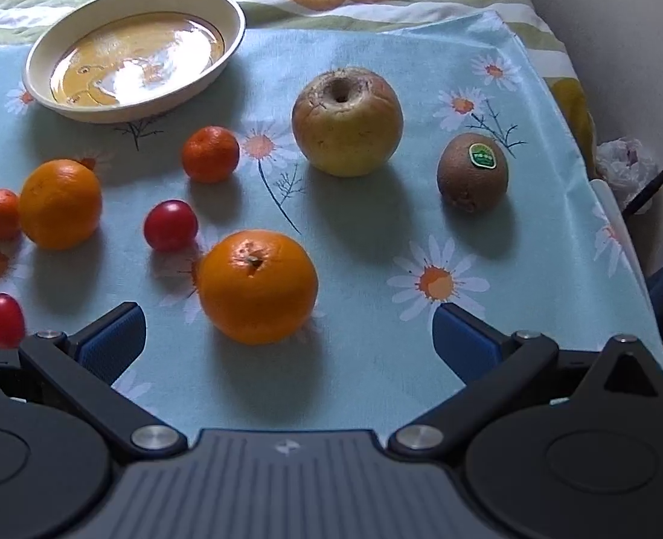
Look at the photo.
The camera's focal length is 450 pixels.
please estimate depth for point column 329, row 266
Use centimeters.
about 27.4 centimeters

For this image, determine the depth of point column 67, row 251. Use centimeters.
about 25.9 centimeters

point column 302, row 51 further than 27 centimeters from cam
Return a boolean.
true

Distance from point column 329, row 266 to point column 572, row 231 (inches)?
about 7.2 inches

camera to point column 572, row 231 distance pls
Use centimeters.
about 29.8 centimeters

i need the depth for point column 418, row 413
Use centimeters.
about 23.6 centimeters

